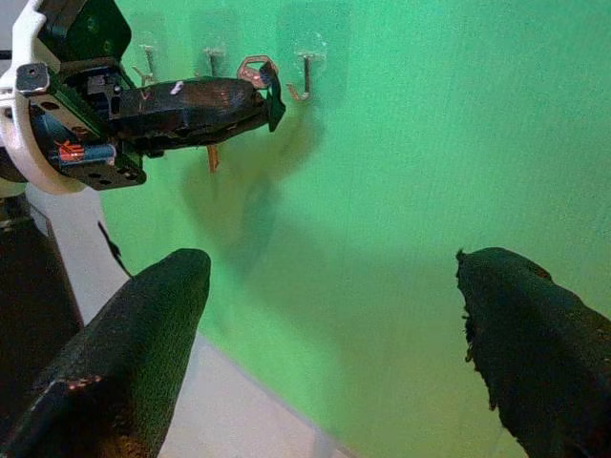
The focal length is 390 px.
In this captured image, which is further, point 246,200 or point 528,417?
point 246,200

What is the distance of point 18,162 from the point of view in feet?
0.582

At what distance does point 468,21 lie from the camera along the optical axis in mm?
169

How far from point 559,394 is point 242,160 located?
0.262 meters

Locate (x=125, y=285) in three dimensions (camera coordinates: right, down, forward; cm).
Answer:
(-3.7, 1.2, 7.9)

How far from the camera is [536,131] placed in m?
0.167

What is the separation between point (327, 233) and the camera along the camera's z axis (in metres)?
0.267

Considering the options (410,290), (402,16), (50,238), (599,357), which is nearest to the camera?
(599,357)

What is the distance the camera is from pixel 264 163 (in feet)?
0.929

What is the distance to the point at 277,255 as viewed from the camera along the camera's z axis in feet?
1.016

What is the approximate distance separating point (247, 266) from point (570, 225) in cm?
24.4

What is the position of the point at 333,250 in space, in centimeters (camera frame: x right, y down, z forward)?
(1.9, 1.7, 26.9)

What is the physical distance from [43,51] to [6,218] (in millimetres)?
721

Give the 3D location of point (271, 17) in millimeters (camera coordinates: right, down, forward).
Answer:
(-21, -129, 235)

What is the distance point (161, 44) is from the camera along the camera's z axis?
31.1 centimetres

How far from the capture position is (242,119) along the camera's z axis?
196 mm

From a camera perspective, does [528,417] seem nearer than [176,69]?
Yes

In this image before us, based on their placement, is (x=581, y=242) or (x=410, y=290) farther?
(x=410, y=290)

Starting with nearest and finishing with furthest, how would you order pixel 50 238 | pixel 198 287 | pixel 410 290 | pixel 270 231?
pixel 198 287 → pixel 410 290 → pixel 270 231 → pixel 50 238

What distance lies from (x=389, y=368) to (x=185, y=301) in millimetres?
227

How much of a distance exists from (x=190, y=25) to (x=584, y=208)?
0.277 m

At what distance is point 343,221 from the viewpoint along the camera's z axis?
0.836ft

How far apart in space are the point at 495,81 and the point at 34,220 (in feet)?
2.824
